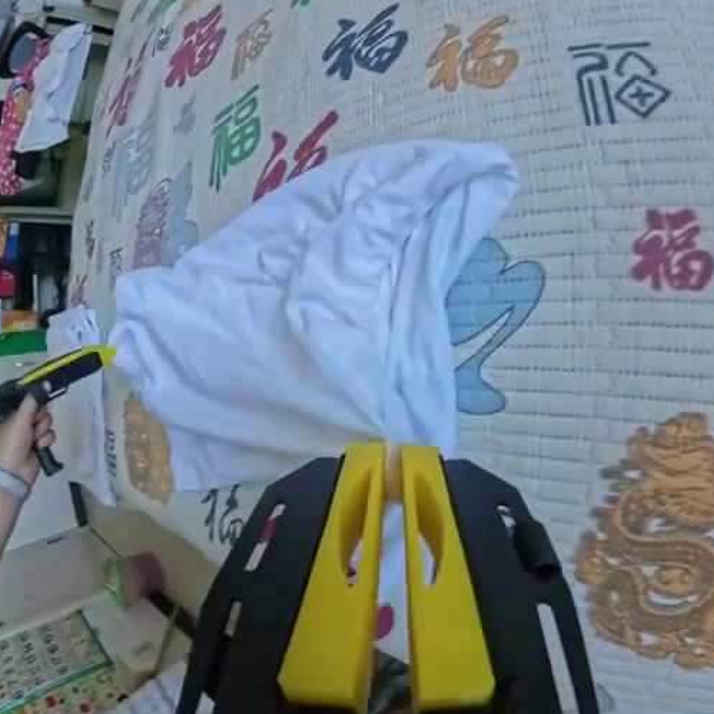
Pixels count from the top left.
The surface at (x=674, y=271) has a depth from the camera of 17.5 centimetres.
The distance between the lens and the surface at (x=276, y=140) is 36.1 centimetres.
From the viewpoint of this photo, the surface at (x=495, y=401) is 23.9 centimetres away.
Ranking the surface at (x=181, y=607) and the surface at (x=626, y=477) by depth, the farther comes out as the surface at (x=181, y=607).
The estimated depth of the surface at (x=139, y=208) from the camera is 55.7 centimetres.
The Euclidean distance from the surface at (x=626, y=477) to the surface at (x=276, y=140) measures 39.0 centimetres.
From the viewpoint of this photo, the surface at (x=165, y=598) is 169.5 centimetres away.
